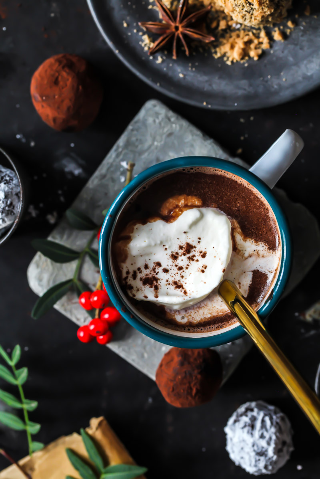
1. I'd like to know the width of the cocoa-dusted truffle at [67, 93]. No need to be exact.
Roughly 4 cm.
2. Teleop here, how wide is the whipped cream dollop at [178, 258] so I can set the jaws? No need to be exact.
Roughly 5 cm.
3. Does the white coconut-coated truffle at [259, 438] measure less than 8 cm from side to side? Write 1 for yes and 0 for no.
1
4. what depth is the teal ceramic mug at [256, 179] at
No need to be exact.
Roughly 26 cm.
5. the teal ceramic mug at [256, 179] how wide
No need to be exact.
Roughly 8 cm.
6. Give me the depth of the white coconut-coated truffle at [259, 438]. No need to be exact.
Roughly 32 cm.
